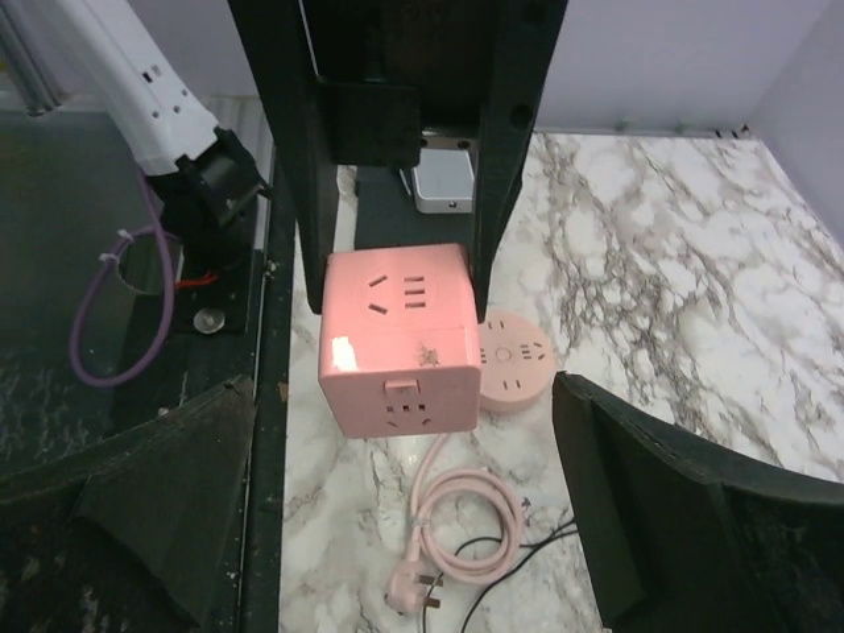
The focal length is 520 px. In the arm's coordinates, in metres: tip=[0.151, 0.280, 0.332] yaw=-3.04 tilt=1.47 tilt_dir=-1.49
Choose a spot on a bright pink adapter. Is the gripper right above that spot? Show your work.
Bright pink adapter: pixel (400, 348)
Spot straight below the gripper: (373, 571)
Offset right in the picture ≈ 0.000 m
Offset up in the picture ≈ 0.026 m
Picture right, in the arm's axes = (cos(yaw), sin(yaw)) = (cos(-3.04), sin(-3.04)) = (-0.995, -0.101)
Picture up, in the arm's axes = (-sin(yaw), cos(yaw)) = (0.101, -0.995)
Move = offset right · picture right + offset up · picture up = 0.000 · (-0.995, -0.101) + 0.026 · (0.101, -0.995) = (0.003, -0.026) m
New position = tip + move = (0.151, 0.280) + (0.003, -0.026) = (0.154, 0.254) m
Distance to move = √(0.003² + (-0.026)²) = 0.026 m
Lined up (within 0.02 m)? 0.026 ≥ 0.02, so no
